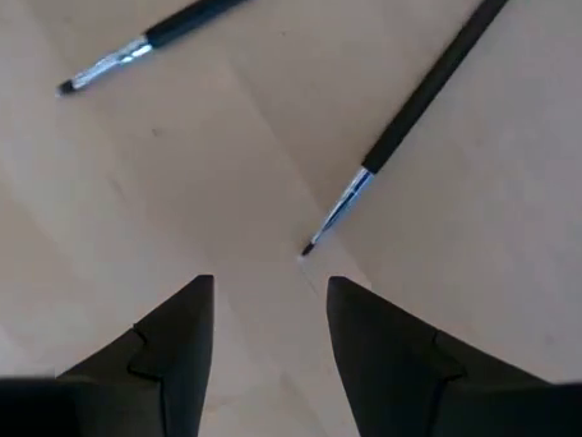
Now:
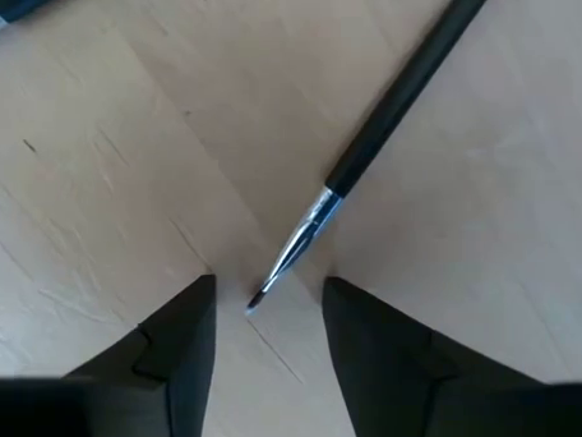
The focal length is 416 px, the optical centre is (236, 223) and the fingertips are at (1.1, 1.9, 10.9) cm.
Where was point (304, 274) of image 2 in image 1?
[343, 232]
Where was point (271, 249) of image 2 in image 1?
[320, 212]
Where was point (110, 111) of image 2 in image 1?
[209, 111]
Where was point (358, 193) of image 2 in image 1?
[386, 173]
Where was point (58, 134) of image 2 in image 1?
[172, 125]
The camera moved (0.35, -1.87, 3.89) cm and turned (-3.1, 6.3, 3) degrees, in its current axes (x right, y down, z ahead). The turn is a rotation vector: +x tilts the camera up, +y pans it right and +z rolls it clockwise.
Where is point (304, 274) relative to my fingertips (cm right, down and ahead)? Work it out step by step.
Same point in image 1: (343, 232)
Lens distortion: small
Without the rotation = (343, 232) rotated by (3.1, -6.3, -3) degrees = (295, 205)
Parallax in y = 205 - 274 = -69 px
Pixels from centre = 205 - 223 = -18 px
Depth = (focal length × move down - pixels from centre × move ahead) / parallax = (416 × (-1.87) - (-18) × 3.89) / (-69) = (-777.92 - (-70.02)) / (-69) = -707.9 / (-69) = 10.3 cm
Right of the camera = (x - centre x) × depth / focal length = (304 - 236) × 10.3 / 416 = 1.7 cm
Down from the camera = (y - centre y) × depth / focal length = (274 - 223) × 10.3 / 416 = 1.3 cm
Offset = (right, down, depth) - fingertips = (1.7, 1.3, 10.3) - (1.1, 1.9, 10.9) = (0.6, -0.6, -0.6) cm
Would closing now pinch that exact spot? yes
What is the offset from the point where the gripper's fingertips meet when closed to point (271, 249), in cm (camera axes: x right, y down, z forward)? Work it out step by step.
Same point in image 1: (320, 212)
Lens distortion: small
Without the rotation = (320, 212) rotated by (3.1, -6.3, -3) degrees = (272, 187)
Parallax in y = 187 - 249 = -62 px
Pixels from centre = 187 - 223 = -36 px
Depth = (focal length × move down - pixels from centre × move ahead) / parallax = (416 × (-1.87) - (-36) × 3.89) / (-62) = (-777.92 - (-140.04)) / (-62) = -637.88 / (-62) = 10.3 cm
Right of the camera = (x - centre x) × depth / focal length = (271 - 236) × 10.3 / 416 = 0.9 cm
Down from the camera = (y - centre y) × depth / focal length = (249 - 223) × 10.3 / 416 = 0.6 cm
Offset = (right, down, depth) - fingertips = (0.9, 0.6, 10.3) - (1.1, 1.9, 10.9) = (-0.2, -1.3, -0.6) cm
Would closing now pinch that exact spot? maybe
